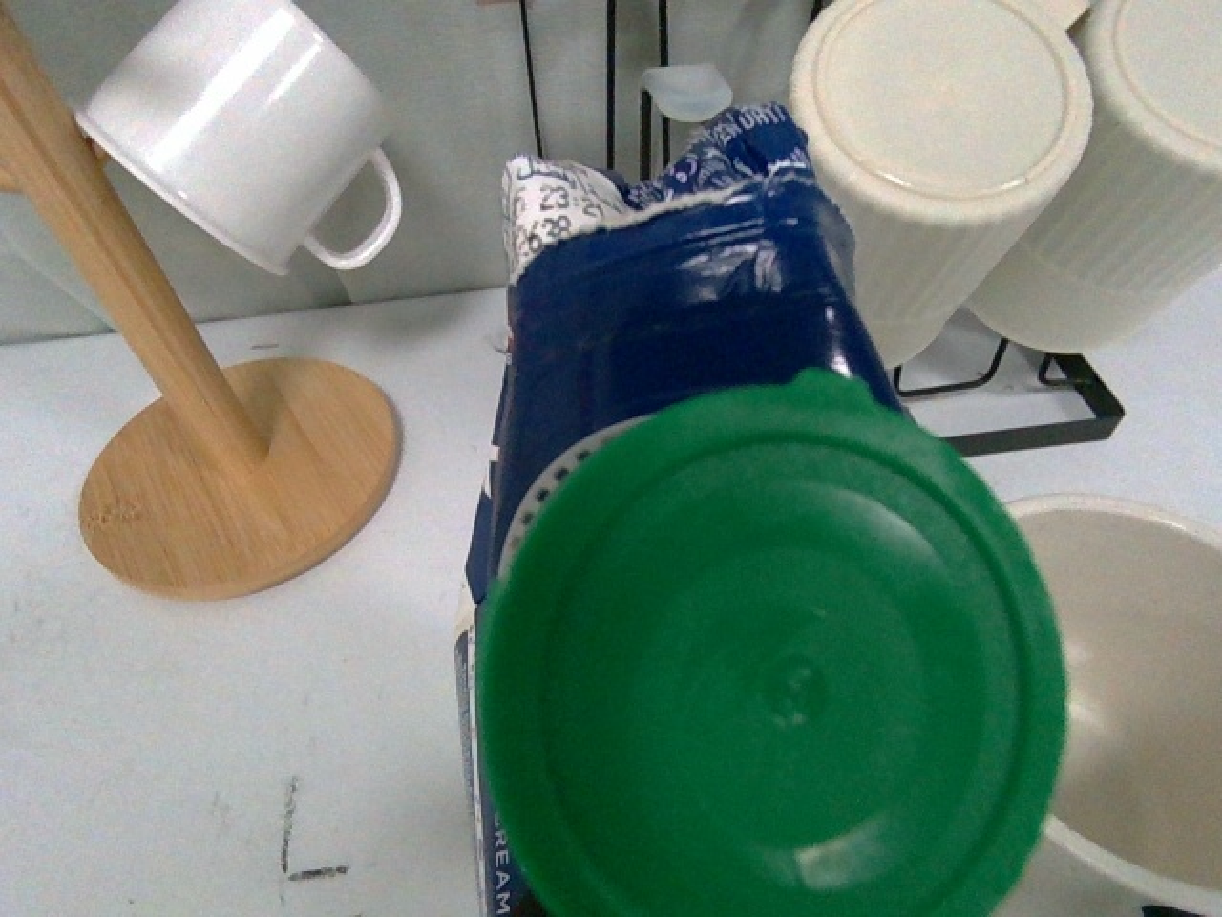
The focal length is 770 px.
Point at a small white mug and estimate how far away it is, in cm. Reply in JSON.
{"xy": [239, 115], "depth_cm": 22.1}
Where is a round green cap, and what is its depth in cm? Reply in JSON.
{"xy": [764, 660], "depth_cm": 5.8}
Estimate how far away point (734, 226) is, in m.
0.07
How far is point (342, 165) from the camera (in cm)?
24.9
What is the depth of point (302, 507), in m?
0.30
